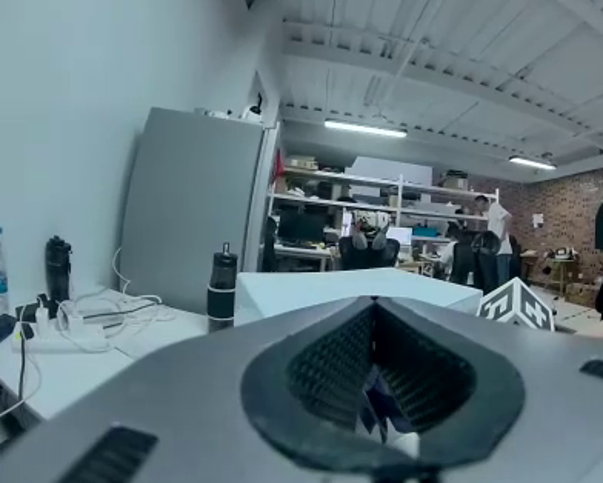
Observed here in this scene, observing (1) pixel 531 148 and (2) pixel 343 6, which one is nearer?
(2) pixel 343 6

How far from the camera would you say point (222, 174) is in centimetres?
89.3

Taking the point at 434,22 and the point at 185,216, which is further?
the point at 434,22

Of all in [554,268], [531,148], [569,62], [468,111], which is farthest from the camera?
[554,268]

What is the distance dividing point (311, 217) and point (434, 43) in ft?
8.481

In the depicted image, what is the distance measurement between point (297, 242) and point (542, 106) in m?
3.854

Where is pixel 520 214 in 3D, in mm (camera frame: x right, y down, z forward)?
(4763, -344, 3673)

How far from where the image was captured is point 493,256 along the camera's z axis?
1.250m

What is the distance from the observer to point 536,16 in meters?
0.609

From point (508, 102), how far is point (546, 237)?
3.310 meters

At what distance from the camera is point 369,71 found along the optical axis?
73.29 inches

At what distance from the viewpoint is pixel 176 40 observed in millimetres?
886

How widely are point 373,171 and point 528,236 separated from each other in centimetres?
377.7

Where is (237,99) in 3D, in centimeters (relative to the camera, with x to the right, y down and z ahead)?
(-49.0, -94.0, 144.2)

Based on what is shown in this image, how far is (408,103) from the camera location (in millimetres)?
2578

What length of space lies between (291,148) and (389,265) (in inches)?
124.28

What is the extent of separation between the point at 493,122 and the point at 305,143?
10.418ft

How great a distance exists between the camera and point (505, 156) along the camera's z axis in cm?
302.5

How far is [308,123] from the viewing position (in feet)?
12.267

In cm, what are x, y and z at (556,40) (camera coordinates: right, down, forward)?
(206.4, -162.1, 68.7)

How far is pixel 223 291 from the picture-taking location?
0.709 meters

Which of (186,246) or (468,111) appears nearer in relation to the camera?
(186,246)

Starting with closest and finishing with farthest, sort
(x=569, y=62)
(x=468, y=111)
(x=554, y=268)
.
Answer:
(x=569, y=62) < (x=468, y=111) < (x=554, y=268)
